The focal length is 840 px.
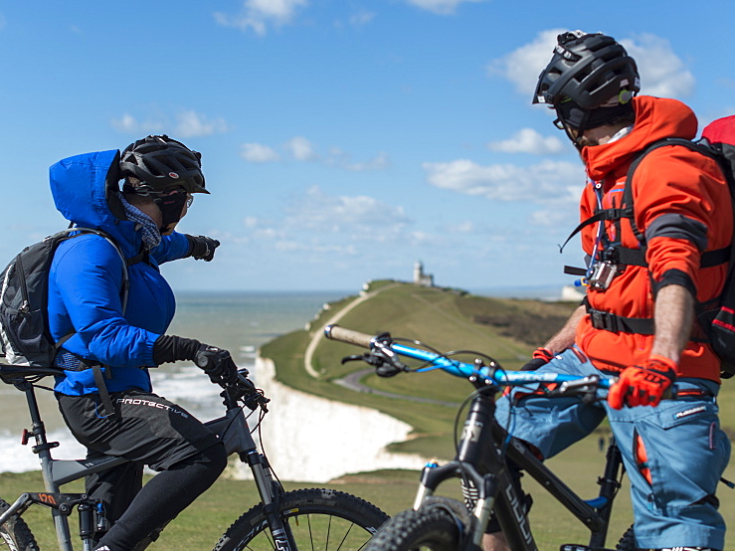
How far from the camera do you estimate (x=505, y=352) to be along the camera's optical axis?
71.9 meters

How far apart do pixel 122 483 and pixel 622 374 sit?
2.48 m

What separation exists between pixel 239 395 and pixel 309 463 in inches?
1639

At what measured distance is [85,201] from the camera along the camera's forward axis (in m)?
4.10

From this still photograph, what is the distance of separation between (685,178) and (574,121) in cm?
63

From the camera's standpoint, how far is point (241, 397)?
3.96 metres

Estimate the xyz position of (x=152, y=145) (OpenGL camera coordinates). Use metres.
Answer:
(-1.12, 0.67, -4.37)

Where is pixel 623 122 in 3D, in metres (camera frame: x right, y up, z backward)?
(1.09, 0.65, -3.62)

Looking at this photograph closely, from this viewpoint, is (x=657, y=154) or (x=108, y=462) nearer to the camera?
(x=657, y=154)

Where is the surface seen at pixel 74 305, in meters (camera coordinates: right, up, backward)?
(-1.34, -0.14, -3.84)

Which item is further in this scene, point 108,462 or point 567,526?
point 567,526

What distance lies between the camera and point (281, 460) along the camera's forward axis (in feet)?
156

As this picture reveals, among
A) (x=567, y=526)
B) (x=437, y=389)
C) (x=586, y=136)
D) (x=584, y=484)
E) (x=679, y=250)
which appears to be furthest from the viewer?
(x=437, y=389)

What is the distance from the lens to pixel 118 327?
3787 mm

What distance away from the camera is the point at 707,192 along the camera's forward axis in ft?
10.6

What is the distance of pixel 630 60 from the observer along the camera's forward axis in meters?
3.65

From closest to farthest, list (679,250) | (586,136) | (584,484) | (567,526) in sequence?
1. (679,250)
2. (586,136)
3. (567,526)
4. (584,484)

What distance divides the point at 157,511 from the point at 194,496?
17 cm

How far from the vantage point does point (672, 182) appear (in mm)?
3197

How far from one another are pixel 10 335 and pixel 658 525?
3.01 metres

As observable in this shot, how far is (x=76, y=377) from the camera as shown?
396 centimetres

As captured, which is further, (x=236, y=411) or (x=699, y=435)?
(x=236, y=411)

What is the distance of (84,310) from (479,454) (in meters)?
1.91
